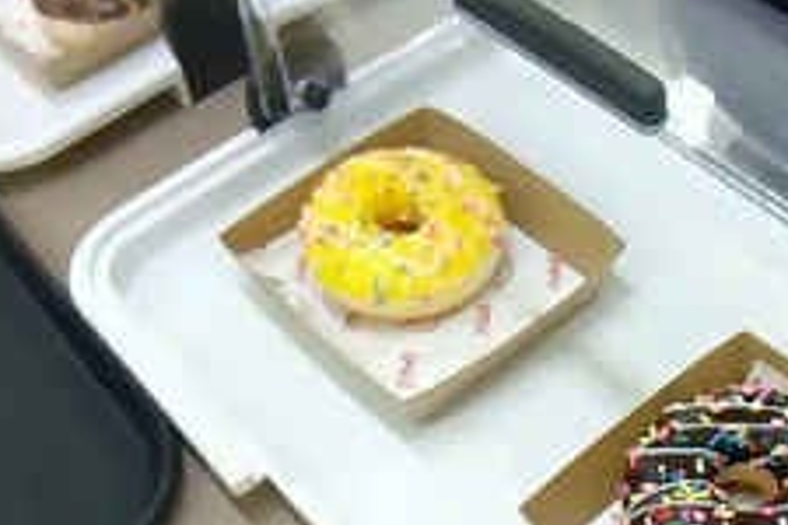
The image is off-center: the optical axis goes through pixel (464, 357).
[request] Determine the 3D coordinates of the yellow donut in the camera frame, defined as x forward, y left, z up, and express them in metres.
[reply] (0.574, 0.027, 0.060)
